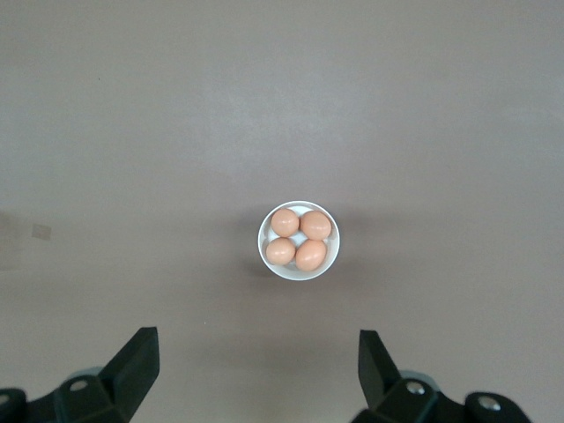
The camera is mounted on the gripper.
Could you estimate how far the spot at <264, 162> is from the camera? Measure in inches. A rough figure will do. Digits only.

21

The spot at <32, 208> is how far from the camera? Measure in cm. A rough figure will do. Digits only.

54

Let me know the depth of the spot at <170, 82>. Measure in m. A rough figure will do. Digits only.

0.51

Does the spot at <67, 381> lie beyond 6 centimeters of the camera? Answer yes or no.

yes

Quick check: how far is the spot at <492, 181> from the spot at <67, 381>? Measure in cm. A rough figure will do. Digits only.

59

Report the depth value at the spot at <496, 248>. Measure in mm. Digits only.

547

